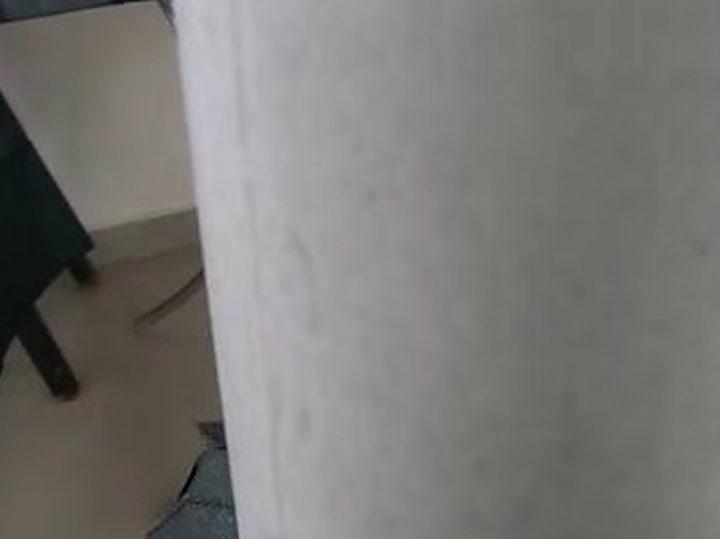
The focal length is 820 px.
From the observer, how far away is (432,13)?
4.7cm

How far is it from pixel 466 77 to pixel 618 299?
0.02 metres

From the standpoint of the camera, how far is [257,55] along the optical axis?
0.05 m

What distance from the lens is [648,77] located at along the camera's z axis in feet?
0.15

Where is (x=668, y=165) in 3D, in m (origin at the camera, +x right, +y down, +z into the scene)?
(0.018, -0.006, 0.047)

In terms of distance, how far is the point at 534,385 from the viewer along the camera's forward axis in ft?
0.17

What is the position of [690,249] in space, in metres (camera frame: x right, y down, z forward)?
(0.020, -0.001, 0.049)

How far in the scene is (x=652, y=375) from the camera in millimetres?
51

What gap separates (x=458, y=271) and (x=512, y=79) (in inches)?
0.46

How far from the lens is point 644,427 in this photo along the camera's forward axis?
52mm

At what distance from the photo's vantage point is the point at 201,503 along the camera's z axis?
0.08 metres

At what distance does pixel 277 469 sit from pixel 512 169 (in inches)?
1.02

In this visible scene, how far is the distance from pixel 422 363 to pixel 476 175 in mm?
12

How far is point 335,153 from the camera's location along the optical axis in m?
0.05

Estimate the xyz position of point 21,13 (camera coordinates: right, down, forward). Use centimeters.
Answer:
(-18.2, -13.7, 46.1)

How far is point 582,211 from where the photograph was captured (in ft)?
0.16
